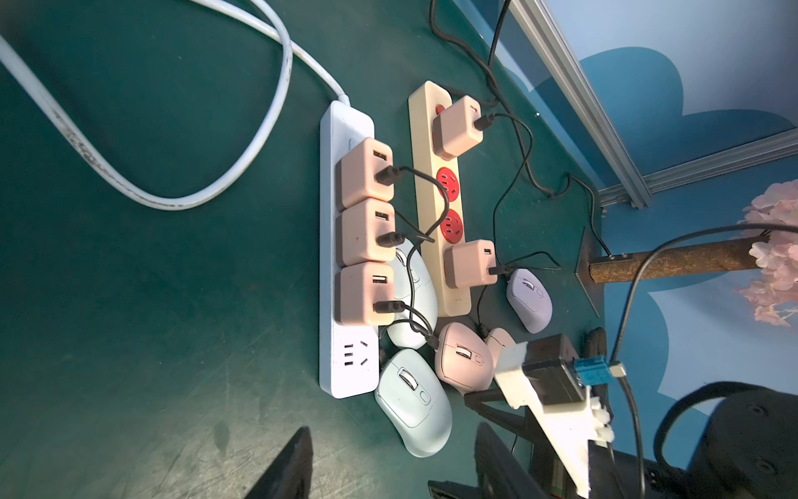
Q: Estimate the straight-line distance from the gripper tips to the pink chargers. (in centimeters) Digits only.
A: 9.4
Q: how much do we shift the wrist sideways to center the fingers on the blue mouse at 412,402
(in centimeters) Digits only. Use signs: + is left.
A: -1.7
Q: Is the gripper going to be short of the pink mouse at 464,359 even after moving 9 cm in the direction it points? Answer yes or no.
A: yes
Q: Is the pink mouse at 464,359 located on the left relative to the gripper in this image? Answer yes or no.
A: no
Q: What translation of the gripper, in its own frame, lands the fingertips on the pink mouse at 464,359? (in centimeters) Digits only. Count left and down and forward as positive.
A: -7.1, 11.4, 15.1
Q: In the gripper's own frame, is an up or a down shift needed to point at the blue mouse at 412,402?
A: down
